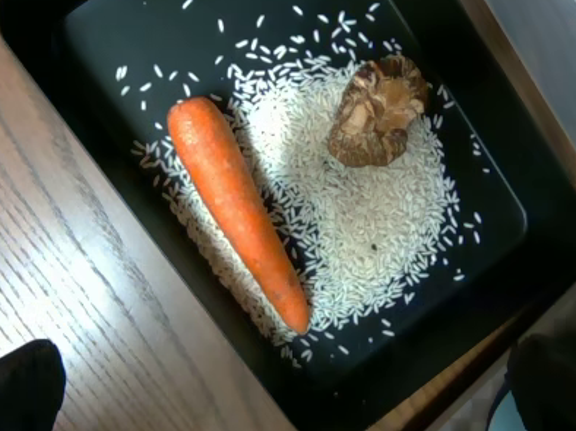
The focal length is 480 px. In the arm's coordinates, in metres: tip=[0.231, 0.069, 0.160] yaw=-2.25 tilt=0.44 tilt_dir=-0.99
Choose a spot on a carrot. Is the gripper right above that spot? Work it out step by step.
Carrot: pixel (202, 135)
Going straight down, the gripper lands at: (244, 250)
Error right in the picture ≈ -0.021 m
Error up in the picture ≈ 0.056 m
Picture right, in the arm's axes = (cos(yaw), sin(yaw)) = (cos(-2.25), sin(-2.25)) = (-0.628, -0.778)
Picture up, in the arm's axes = (-sin(yaw), cos(yaw)) = (0.778, -0.628)
Move = error right × picture right + error up × picture up = -0.021 × (-0.628, -0.778) + 0.056 × (0.778, -0.628) = (0.057, -0.019) m
Goal = tip + move = (0.231, 0.069) + (0.057, -0.019) = (0.288, 0.050) m
Distance to move = √(0.057² + (-0.019)²) = 0.060 m
Lined up (within 0.02 m)? 0.060 ≥ 0.02, so no
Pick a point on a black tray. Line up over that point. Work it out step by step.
Black tray: pixel (91, 18)
Going straight down, the gripper lands at: (244, 250)
Error right in the picture ≈ -0.079 m
Error up in the picture ≈ 0.119 m
Picture right, in the arm's axes = (cos(yaw), sin(yaw)) = (cos(-2.25), sin(-2.25)) = (-0.628, -0.778)
Picture up, in the arm's axes = (-sin(yaw), cos(yaw)) = (0.778, -0.628)
Move = error right × picture right + error up × picture up = -0.079 × (-0.628, -0.778) + 0.119 × (0.778, -0.628) = (0.142, -0.013) m
Goal = tip + move = (0.231, 0.069) + (0.142, -0.013) = (0.373, 0.056) m
Distance to move = √(0.142² + (-0.013)²) = 0.143 m
Lined up already (within 0.02 m)? 0.143 ≥ 0.02, so no
